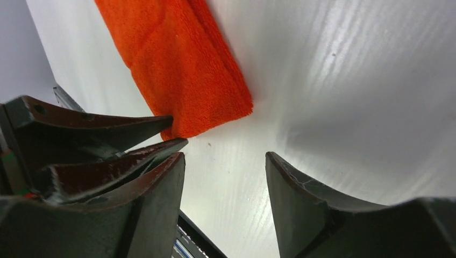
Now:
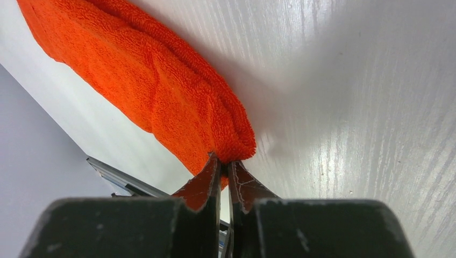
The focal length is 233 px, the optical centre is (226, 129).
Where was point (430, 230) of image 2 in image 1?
hidden
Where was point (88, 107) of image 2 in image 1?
[82, 30]
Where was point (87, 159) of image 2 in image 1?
[55, 88]
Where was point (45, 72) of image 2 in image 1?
out of view
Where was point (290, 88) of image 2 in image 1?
[280, 74]
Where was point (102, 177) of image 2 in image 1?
hidden
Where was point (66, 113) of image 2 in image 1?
[55, 29]
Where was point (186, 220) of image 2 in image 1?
on the gripper
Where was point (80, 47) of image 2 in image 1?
out of view
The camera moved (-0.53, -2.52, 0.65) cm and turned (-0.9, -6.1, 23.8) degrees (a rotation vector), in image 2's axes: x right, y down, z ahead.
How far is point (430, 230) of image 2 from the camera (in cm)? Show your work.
Match in image 1: hidden, so can't triangulate
Depth by eye ≈ 13.6 cm
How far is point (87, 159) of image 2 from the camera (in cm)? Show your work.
Match in image 1: (55, 88)
Lens distortion: small
With the camera's turn undone = (55, 88) rotated by (0.9, 6.1, -23.8) degrees = (87, 150)
Parallax in y = 150 - 159 = -9 px, too small to triangulate
Depth by eye ≈ 68.3 cm
